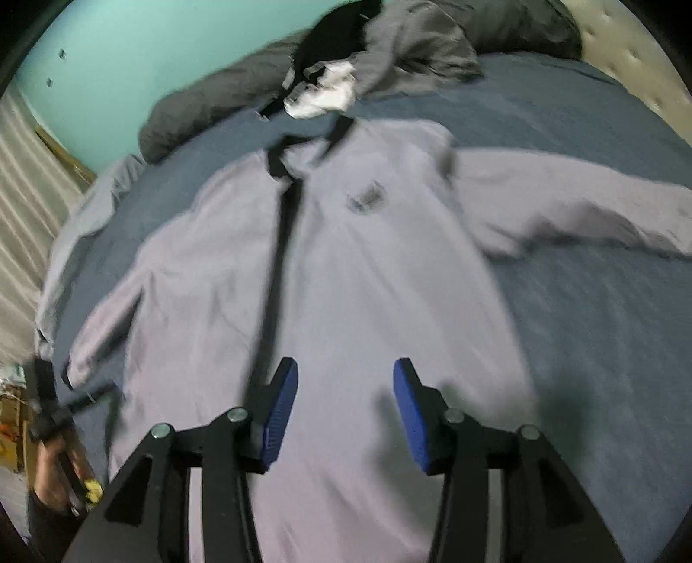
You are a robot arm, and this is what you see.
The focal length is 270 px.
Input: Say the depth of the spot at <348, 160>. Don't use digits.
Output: thirty-three centimetres
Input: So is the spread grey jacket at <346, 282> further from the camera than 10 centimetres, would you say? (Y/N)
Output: Y
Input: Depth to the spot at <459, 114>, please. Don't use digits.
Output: thirty-four centimetres
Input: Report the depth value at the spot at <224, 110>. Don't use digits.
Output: sixty-nine centimetres
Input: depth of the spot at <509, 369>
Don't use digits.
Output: fifteen centimetres
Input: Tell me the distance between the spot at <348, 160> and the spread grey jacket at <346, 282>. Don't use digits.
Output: twenty centimetres
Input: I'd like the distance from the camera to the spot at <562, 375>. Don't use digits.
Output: fourteen centimetres
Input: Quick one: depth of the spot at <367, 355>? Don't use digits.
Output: twenty centimetres
